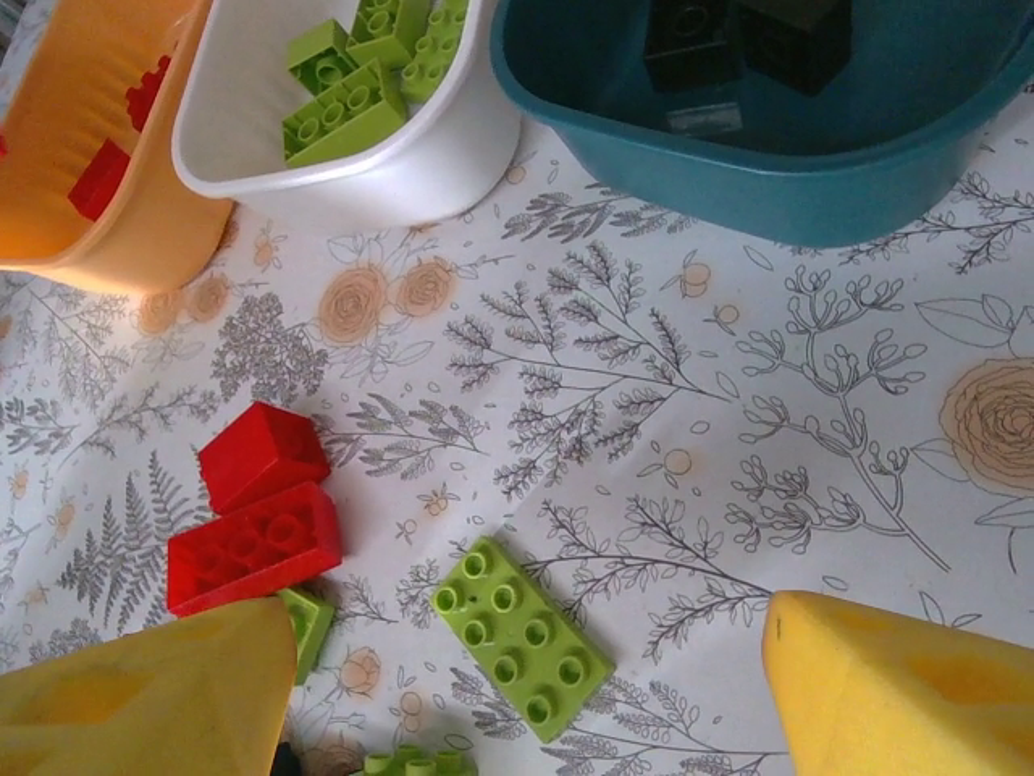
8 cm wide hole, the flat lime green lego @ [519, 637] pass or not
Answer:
Yep.
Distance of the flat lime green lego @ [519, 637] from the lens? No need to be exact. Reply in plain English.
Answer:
In this image, the depth of the flat lime green lego @ [519, 637] is roughly 21 cm.
